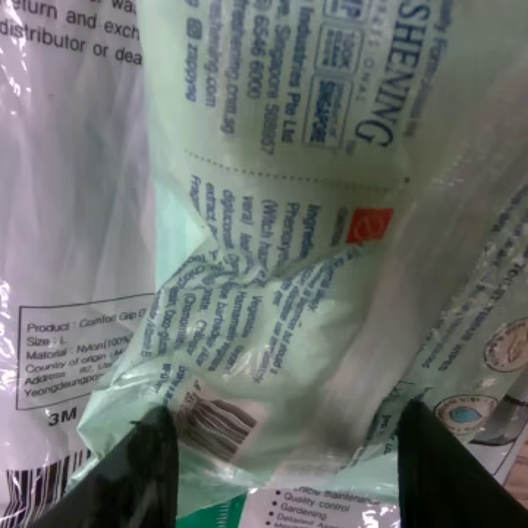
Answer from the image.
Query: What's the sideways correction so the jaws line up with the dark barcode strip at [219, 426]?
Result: 0.013 m left.
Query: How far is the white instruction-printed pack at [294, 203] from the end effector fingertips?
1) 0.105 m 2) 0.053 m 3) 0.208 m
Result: 2
